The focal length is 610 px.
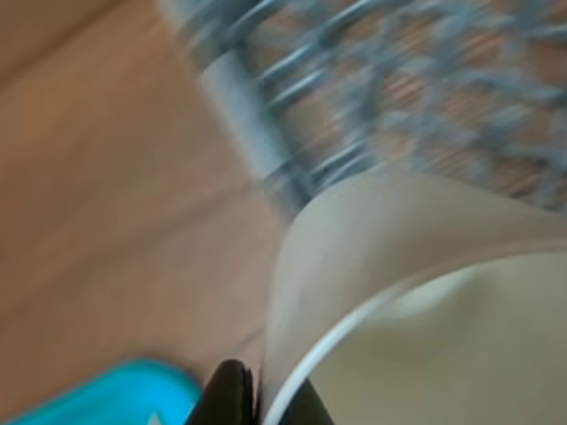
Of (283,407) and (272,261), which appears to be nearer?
(283,407)

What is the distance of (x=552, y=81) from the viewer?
1.183 ft

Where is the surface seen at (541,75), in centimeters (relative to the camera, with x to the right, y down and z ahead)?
(15.4, -8.2, 36.2)

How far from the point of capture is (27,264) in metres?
0.437

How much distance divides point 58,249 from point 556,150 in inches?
13.25

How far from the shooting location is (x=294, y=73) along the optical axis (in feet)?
1.300

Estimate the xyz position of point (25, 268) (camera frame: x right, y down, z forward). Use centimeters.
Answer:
(-18.8, 4.1, 43.7)

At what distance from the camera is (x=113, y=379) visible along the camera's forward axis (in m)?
0.409

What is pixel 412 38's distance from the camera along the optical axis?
38.0 cm

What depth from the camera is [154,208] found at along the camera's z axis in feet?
1.378

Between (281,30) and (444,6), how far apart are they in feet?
0.340

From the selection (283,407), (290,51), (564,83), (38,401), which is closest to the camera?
(283,407)

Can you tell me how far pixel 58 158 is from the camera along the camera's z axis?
1.438 ft

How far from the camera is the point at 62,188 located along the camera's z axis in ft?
1.430

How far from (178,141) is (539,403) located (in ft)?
1.067

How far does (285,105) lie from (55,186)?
180 millimetres

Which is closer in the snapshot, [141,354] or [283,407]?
[283,407]

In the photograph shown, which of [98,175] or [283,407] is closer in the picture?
[283,407]

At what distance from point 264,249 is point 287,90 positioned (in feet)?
0.347

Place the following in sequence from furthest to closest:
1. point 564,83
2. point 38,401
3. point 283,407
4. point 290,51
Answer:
point 38,401 > point 290,51 > point 564,83 > point 283,407

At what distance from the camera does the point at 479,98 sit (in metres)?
0.374

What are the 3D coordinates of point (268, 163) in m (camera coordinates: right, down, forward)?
(-0.008, -0.025, 0.312)

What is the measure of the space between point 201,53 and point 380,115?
0.131 meters
